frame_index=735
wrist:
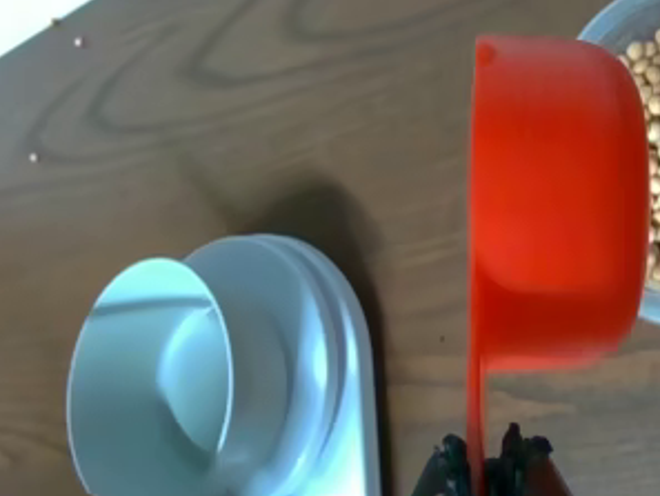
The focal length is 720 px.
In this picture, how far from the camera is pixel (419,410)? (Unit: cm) about 34.6 centimeters
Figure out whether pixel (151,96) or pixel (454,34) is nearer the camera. pixel (454,34)
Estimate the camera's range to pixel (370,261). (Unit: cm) about 38.1 centimeters
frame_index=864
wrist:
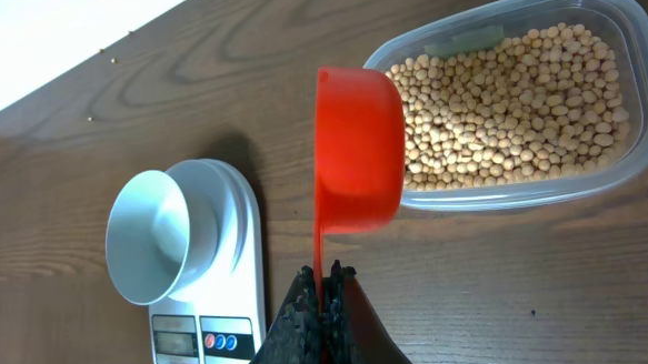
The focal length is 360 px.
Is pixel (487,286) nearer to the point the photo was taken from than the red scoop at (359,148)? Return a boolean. false
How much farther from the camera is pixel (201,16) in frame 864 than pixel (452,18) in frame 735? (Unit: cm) 8.5 centimeters
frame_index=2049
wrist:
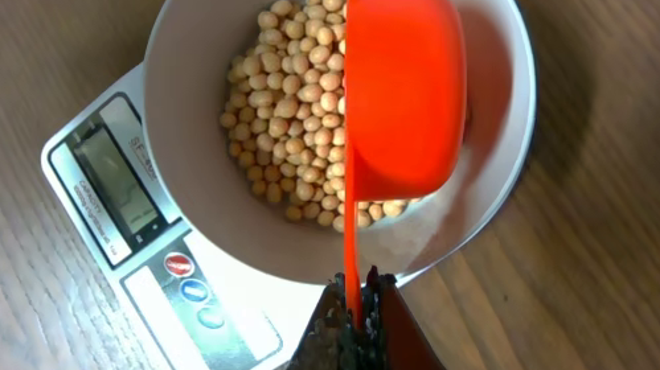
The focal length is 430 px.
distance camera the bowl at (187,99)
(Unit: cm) about 14.8 centimeters
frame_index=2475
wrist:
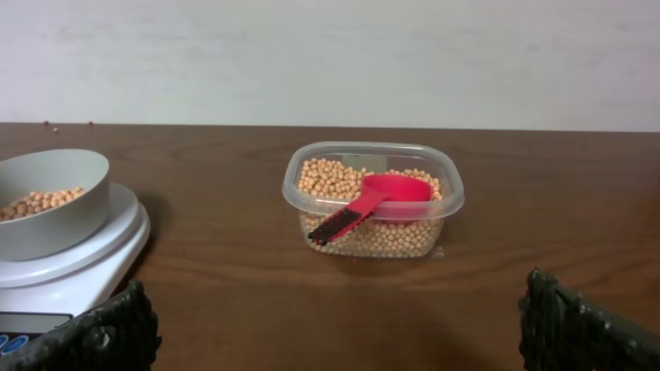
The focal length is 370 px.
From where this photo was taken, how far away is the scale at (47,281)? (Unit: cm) about 28.9 centimeters
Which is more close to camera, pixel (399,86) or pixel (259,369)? pixel (259,369)
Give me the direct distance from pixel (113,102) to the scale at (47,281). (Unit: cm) about 39.1 centimeters
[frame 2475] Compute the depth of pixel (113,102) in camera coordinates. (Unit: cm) about 59.4 centimeters
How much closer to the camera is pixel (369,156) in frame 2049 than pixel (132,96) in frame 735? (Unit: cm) 45.3 centimeters
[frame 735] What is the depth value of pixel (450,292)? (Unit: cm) about 34.5 centimeters
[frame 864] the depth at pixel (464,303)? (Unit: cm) about 26.7 centimeters
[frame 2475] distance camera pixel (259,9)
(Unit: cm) about 52.0 centimeters
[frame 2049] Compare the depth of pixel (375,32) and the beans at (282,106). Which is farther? the beans at (282,106)
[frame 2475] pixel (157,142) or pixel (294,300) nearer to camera pixel (294,300)
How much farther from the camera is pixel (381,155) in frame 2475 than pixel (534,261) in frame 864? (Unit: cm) 14.1 centimeters
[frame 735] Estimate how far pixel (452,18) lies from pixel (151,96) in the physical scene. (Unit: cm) about 24.8 centimeters
